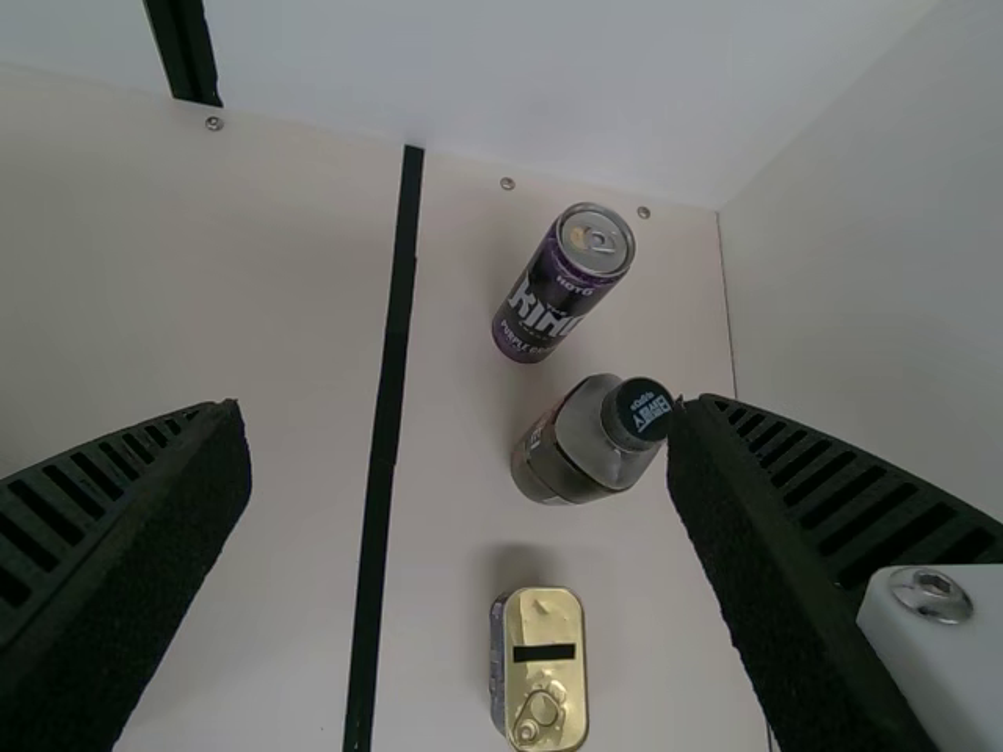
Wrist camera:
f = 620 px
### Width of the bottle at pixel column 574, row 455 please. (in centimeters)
6.6 cm

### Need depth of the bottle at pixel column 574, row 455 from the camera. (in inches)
14.7 in

